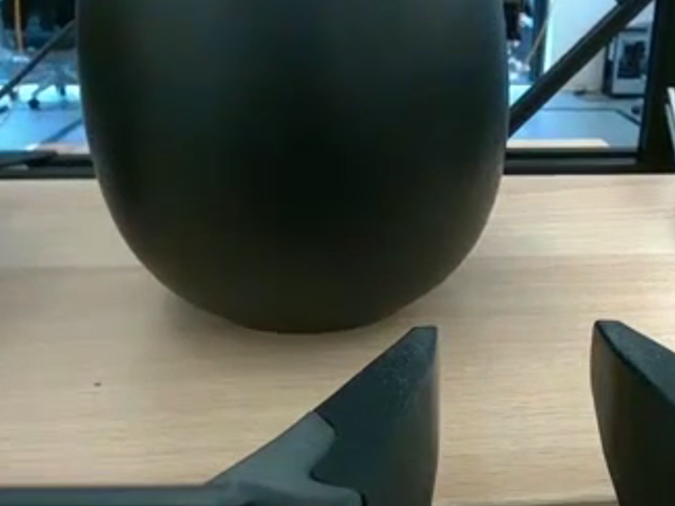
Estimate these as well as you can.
**Question:** Could you estimate how far the point at <363, 267> is from the camera in mm?
**Answer:** It's 160 millimeters away.

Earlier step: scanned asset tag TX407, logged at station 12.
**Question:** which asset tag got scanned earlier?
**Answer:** TX407

**Question:** What's the range from the camera to the point at <642, 275> in mm?
**Answer:** Estimated at 207 millimeters.

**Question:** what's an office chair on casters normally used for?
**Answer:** It's for sitting at a desk while being able to roll around easily.

**Question:** distance from camera to the point seen at <294, 86> in mm?
**Answer:** I'd say 139 millimeters.

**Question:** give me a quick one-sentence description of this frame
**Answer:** A large dark rounded object sits on a light wood-grain surface just beyond two black gripper fingers, with a black frame and a blurry room behind it.

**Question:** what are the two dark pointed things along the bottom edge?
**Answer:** The gripper's fingertips

**Question:** Need depth of the point at <121, 417> from the camera. [mm]
**Answer:** 155 millimeters or so.

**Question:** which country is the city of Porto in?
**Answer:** Portugal

